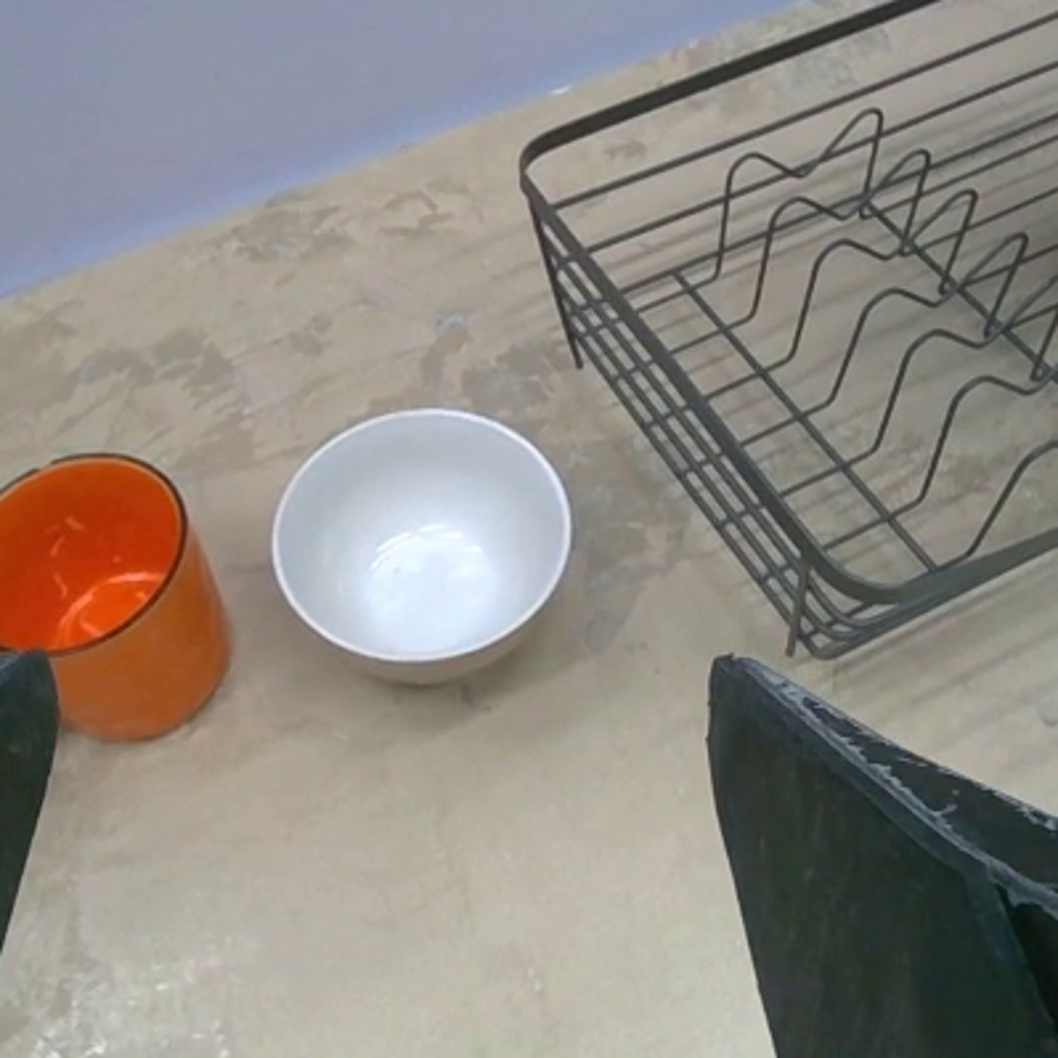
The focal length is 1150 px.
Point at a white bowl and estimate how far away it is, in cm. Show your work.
Pixel: (422, 534)
Opposite edges: (336, 645), (508, 430)
Size in pixels = √((508 − 336)² + (645 − 430)²) = 275 px
Physical size ≈ 11.1 cm
Distance = focal length × physical size / size in pixels = 1150 × 11.1 / 275 = 46.4 cm
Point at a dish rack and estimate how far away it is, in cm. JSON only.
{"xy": [929, 383], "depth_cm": 53.2}
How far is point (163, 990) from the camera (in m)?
0.411
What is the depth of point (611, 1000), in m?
0.396
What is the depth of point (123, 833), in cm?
44.6
